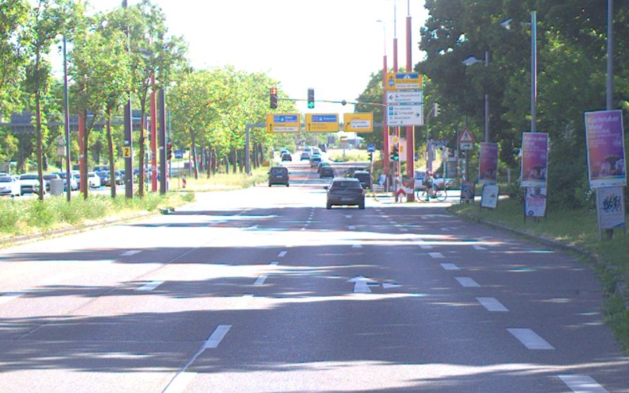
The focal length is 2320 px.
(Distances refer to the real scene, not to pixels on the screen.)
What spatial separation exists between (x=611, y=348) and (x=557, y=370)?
8.47 ft

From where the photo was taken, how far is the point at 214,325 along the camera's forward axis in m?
23.4

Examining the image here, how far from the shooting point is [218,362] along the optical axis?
18.9 meters

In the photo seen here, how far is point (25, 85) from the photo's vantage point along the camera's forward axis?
184ft

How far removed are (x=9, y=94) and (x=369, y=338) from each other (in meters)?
34.9

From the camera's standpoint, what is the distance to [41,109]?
5642cm

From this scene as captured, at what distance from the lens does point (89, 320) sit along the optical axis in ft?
79.1

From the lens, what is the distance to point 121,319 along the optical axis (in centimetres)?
2430

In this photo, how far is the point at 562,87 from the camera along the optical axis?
247 feet

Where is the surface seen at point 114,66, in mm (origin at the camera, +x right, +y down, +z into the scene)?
(-6428, -4153, 74676)

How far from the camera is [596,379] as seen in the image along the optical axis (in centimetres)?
1761

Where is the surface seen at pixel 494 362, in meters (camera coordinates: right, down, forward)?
(1.49, 1.36, 19.21)

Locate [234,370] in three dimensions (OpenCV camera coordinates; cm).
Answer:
(-63, 135, 1819)

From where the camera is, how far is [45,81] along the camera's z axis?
6508 cm
